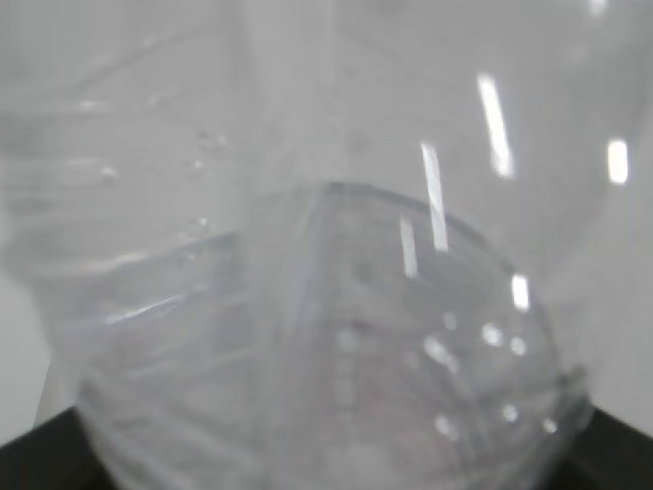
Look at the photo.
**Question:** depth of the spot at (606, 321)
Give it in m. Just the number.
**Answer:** 0.384

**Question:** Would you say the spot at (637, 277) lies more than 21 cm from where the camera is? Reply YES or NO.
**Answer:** YES.

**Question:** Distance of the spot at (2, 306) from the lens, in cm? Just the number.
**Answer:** 36.5

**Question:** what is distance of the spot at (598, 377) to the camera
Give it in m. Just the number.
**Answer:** 0.367

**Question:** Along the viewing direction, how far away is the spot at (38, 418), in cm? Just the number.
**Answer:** 40.4

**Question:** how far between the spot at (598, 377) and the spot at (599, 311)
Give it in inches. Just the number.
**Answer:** 2.0

